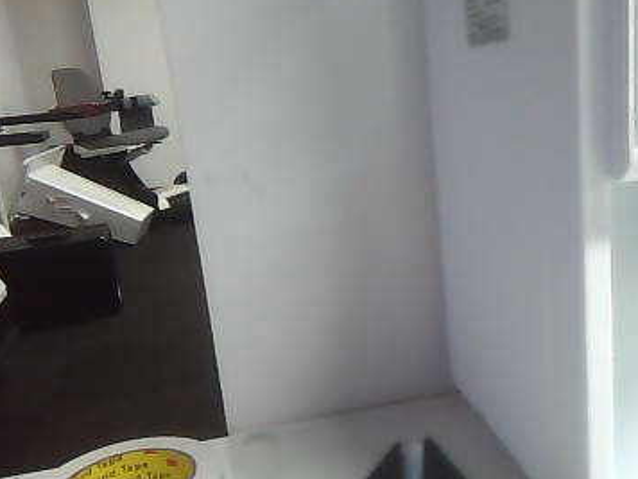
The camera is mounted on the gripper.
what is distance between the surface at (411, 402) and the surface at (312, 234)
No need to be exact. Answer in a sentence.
That's roughly 0.15 m.
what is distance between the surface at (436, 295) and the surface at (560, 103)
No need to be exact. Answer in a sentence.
That's roughly 0.27 m.
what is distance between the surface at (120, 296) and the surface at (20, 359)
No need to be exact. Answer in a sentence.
That's roughly 0.57 m.
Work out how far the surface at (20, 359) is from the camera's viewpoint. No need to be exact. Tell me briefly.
Approximately 2.84 m.
